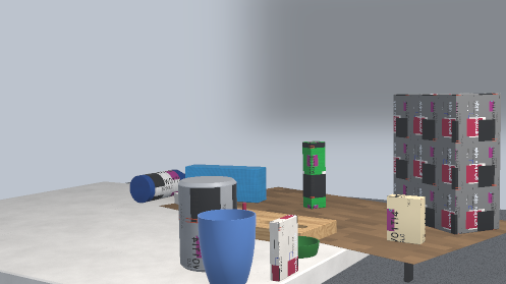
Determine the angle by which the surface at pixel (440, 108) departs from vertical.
0°

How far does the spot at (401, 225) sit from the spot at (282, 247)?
243 millimetres

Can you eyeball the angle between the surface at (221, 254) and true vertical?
8°

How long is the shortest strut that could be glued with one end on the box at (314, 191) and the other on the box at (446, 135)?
142 millimetres

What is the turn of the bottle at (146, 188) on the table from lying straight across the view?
57°

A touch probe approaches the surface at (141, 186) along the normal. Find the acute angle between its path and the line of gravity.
90°

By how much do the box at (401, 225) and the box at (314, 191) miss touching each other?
254 millimetres

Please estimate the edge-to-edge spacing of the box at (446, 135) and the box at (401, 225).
69 millimetres

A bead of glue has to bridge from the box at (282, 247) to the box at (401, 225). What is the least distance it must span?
201 millimetres

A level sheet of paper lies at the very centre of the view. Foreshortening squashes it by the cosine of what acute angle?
85°

